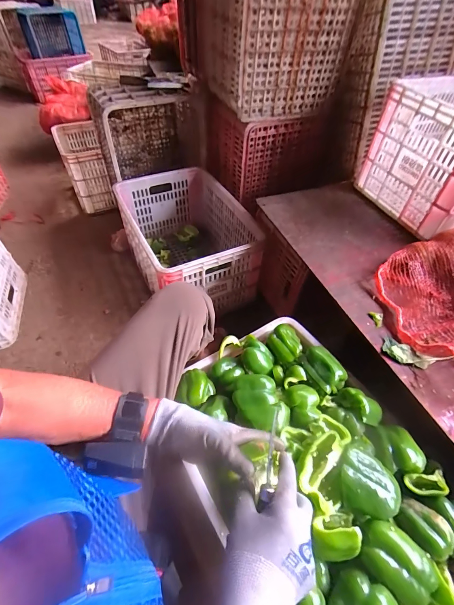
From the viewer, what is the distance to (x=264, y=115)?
895 millimetres

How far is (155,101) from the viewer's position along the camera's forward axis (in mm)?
962

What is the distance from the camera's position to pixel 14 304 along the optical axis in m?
1.024

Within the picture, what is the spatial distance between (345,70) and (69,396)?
1.040 m

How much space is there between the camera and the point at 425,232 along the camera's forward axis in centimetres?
79.5

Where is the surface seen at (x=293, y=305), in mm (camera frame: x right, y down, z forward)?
(202, 11, 921)

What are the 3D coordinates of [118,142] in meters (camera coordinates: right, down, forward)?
(-0.436, -0.647, 1.214)

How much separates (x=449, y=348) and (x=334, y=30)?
32.72 inches

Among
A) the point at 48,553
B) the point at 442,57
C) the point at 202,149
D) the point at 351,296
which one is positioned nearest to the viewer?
the point at 48,553

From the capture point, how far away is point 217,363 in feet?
1.980

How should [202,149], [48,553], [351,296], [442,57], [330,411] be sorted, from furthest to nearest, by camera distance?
[202,149], [442,57], [351,296], [330,411], [48,553]

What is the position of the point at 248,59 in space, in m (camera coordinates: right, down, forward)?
(0.055, -0.625, 0.775)

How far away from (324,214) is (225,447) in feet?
2.437

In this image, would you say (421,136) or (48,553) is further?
(421,136)

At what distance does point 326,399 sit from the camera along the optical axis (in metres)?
0.558

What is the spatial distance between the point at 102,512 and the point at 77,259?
3.955 feet

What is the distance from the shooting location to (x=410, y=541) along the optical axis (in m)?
0.413

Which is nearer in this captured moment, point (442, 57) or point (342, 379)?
point (342, 379)

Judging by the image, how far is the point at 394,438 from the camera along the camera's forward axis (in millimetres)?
502

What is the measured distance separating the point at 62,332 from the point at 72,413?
765 mm

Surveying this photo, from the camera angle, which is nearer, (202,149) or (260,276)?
(260,276)

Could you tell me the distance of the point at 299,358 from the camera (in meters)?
0.605

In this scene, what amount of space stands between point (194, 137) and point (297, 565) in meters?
1.369
